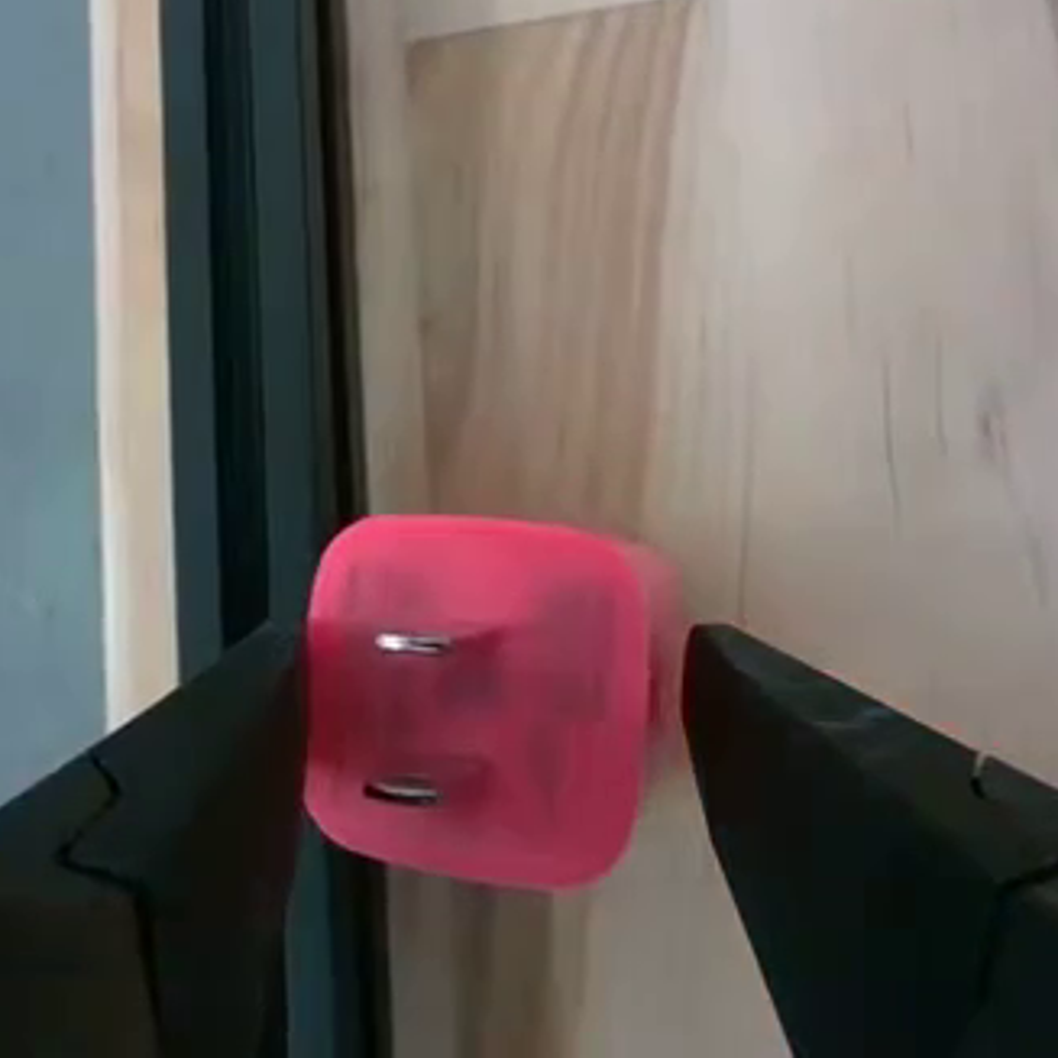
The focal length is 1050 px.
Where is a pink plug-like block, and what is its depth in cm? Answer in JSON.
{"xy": [480, 706], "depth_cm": 9.2}
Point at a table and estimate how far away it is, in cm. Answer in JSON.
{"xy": [981, 318], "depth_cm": 11.5}
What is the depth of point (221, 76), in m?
0.128
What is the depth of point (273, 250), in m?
0.124
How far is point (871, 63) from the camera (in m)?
0.120
